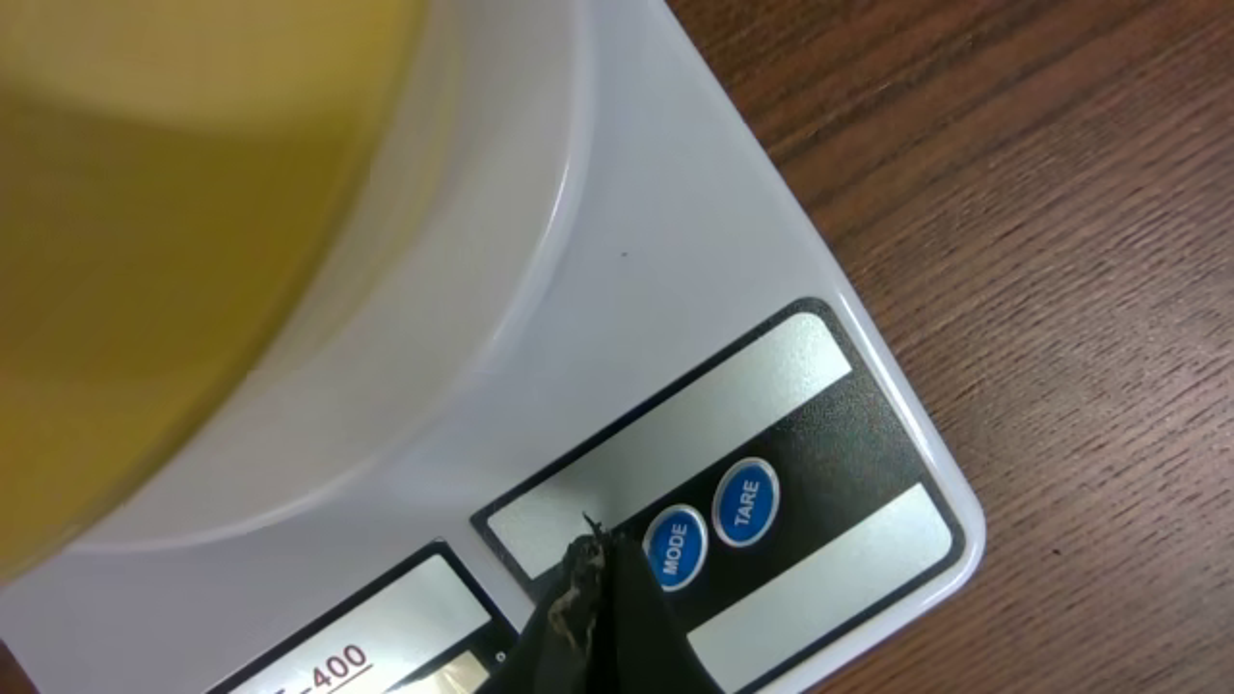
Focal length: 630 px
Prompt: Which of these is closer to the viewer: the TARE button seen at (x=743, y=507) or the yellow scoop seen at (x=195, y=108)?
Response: The yellow scoop.

